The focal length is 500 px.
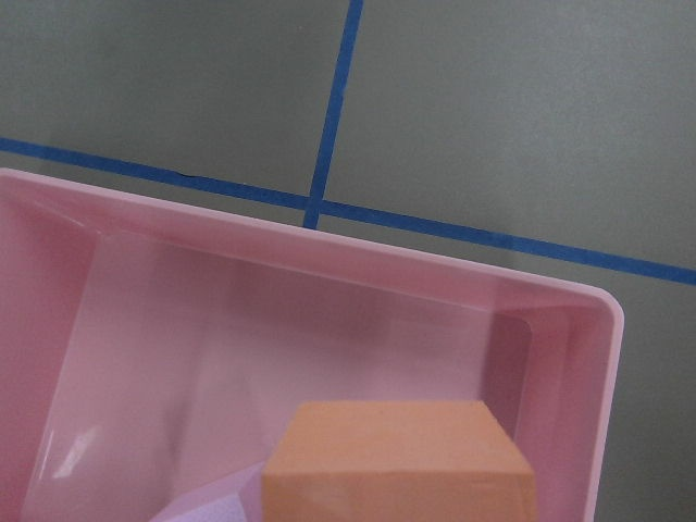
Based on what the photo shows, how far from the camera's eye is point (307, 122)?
0.359 m

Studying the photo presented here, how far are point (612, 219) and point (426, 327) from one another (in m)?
0.144

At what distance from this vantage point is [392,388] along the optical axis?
0.325 meters

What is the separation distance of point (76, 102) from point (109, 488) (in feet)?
0.905

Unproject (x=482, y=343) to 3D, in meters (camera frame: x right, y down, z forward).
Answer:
(0.087, 0.054, 0.324)

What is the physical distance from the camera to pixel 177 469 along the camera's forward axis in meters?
0.327

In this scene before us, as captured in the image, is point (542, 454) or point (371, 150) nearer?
point (542, 454)

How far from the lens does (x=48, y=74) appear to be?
0.380 meters

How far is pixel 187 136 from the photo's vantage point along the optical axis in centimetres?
36.4

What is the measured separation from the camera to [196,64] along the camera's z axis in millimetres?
372

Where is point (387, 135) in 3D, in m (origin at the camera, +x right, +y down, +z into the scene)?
(0.028, -0.087, 0.353)

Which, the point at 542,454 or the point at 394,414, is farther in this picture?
the point at 542,454

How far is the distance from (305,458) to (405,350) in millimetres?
231

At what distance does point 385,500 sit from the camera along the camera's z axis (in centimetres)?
9.5

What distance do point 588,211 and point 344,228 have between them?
16.4 centimetres

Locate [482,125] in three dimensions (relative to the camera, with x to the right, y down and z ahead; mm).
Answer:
(93, -93, 349)

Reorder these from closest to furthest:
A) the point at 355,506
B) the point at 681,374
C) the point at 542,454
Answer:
the point at 355,506 < the point at 542,454 < the point at 681,374

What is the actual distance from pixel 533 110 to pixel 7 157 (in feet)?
1.261

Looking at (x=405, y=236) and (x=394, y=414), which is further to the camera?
(x=405, y=236)

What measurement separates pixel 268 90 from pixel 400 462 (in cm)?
31.9

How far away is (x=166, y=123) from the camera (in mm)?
367

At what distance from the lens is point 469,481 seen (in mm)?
94

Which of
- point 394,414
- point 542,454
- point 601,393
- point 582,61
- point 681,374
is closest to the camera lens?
point 394,414
